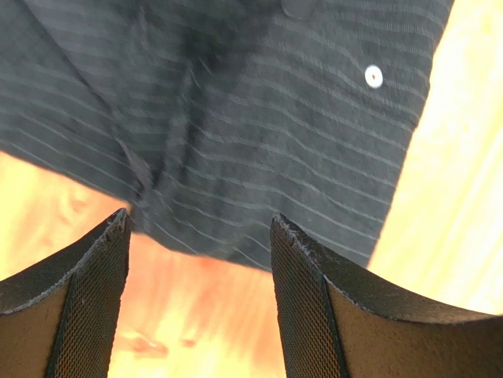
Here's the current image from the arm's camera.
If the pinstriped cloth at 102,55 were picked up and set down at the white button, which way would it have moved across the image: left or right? Right
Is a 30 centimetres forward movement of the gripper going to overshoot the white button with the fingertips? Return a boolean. True
